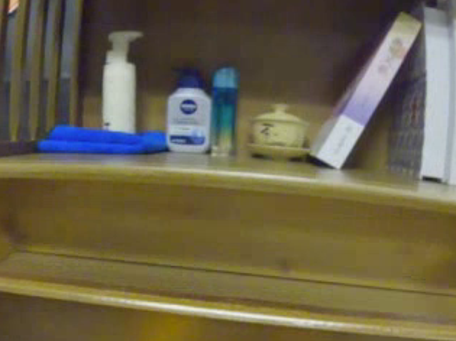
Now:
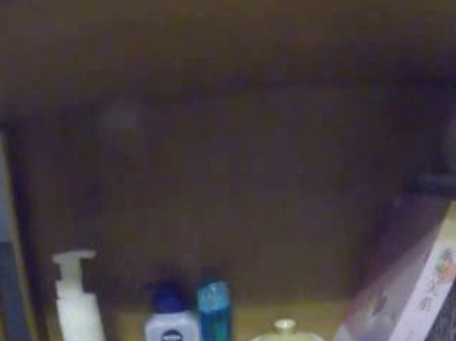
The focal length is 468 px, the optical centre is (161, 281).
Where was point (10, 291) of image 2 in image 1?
[66, 66]
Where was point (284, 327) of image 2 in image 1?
[278, 108]
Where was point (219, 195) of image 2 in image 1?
[241, 20]
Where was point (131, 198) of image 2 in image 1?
[175, 16]
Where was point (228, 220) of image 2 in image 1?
[245, 37]
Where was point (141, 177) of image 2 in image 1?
[185, 3]
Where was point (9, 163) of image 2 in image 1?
out of view
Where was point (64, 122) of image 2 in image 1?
out of view
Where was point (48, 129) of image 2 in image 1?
out of view
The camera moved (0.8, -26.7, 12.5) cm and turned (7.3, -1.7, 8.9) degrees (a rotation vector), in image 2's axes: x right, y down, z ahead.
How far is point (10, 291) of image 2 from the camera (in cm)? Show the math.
Match in image 1: (66, 66)
Lens distortion: too large to triangulate
Depth by eye ≈ 53.7 cm
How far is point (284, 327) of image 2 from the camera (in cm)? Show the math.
Match in image 1: (278, 108)
Lens distortion: too large to triangulate
Depth by eye ≈ 46.7 cm
